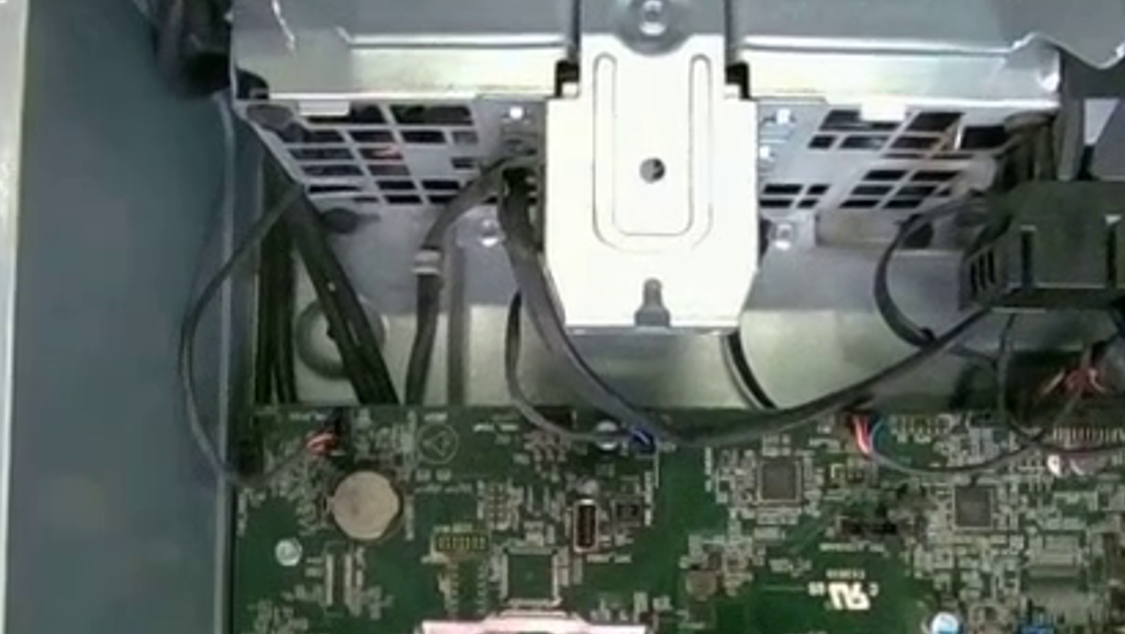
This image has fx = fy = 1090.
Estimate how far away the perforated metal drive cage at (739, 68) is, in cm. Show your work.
Real size ≈ 18.9 cm
Edges: (237, 68), (1057, 68)
Size in the image = 1057 - 237 = 820 px
Depth = focal length * real size / size in the image = 1090 * 18.9 / 820 = 25.1 cm
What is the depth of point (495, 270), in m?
0.343
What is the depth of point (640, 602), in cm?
32.4
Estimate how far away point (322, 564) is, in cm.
32.5
